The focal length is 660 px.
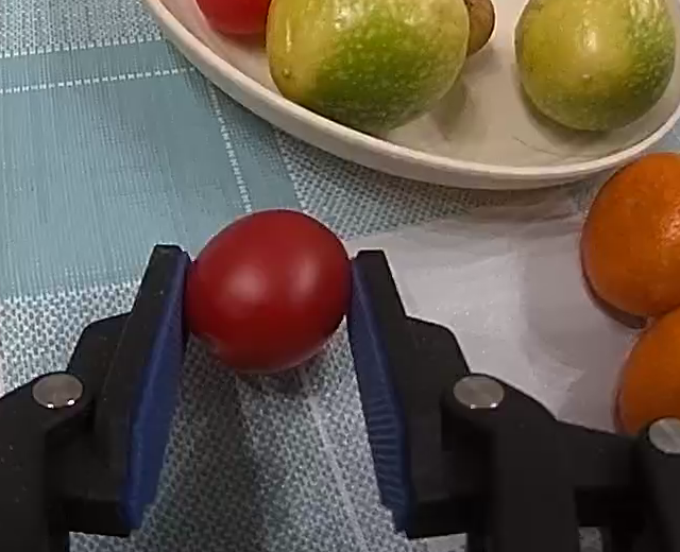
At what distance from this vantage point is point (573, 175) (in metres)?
0.14

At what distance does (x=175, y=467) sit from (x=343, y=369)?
0.134 feet

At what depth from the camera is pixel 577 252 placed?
0.17 meters

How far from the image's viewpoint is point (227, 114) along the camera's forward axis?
0.16m

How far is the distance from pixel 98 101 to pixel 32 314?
61mm

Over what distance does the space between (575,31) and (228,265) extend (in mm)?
103

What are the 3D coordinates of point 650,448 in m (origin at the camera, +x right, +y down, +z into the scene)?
(0.041, 0.025, 0.079)

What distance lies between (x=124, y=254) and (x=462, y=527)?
94 mm

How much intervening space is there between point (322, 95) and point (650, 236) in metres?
0.08

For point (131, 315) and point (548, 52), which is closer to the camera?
point (131, 315)

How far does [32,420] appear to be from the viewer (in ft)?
0.25

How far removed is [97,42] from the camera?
0.537 feet

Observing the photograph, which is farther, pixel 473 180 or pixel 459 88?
pixel 459 88

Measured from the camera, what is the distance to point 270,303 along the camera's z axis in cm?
11.0

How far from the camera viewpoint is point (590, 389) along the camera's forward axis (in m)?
0.15

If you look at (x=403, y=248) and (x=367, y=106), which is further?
(x=403, y=248)

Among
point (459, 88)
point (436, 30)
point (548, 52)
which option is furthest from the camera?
point (459, 88)

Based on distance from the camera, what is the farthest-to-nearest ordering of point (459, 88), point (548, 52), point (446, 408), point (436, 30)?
point (459, 88)
point (548, 52)
point (436, 30)
point (446, 408)

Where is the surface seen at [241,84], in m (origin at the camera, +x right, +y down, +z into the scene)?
(-0.021, -0.040, 0.132)

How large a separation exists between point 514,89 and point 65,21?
0.443 ft

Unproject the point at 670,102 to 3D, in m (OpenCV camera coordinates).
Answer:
(0.100, -0.045, 0.172)

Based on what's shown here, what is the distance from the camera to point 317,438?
0.13m

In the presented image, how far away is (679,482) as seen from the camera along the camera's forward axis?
7.2cm
